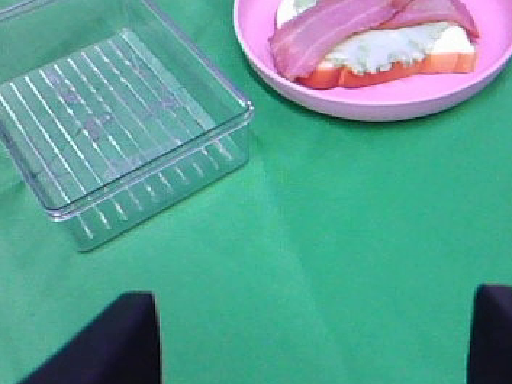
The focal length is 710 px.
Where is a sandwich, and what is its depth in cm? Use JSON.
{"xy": [360, 26], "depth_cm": 50.9}
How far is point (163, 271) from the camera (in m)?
0.419
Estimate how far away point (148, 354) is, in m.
0.112
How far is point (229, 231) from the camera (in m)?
0.436
